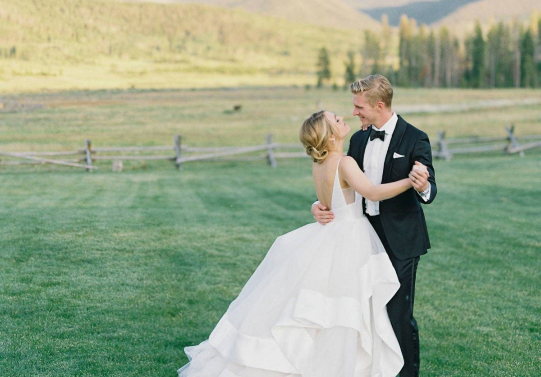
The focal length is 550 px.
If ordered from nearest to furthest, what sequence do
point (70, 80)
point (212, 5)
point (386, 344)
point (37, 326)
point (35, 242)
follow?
point (386, 344) → point (37, 326) → point (35, 242) → point (70, 80) → point (212, 5)

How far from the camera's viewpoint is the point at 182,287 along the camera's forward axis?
6.48 m

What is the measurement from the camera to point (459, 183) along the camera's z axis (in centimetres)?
1527

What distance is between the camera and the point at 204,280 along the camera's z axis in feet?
22.4

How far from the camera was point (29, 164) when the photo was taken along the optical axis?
52.9 ft

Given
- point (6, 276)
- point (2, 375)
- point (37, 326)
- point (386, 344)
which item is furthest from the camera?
point (6, 276)

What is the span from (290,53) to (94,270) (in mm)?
25540

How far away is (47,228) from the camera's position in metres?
8.03

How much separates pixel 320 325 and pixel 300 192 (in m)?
10.8

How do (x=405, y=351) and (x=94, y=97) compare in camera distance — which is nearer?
(x=405, y=351)

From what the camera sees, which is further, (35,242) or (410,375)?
(35,242)

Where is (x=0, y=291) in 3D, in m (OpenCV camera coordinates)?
(-2.82, 1.08, 5.75)

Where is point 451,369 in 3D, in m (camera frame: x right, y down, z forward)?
(1.51, 1.51, 4.60)

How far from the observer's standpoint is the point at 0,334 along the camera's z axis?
4.82 m

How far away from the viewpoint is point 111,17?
18.3 metres

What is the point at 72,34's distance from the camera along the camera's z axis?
1652 cm

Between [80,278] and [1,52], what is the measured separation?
11269mm

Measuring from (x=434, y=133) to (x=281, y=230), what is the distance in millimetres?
23393

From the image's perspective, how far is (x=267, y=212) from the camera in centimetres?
1119

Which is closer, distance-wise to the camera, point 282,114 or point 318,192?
point 318,192

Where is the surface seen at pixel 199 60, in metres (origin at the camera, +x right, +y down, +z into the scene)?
(-2.91, -5.28, 22.72)

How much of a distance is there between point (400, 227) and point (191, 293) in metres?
3.47

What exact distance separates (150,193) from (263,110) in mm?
14431
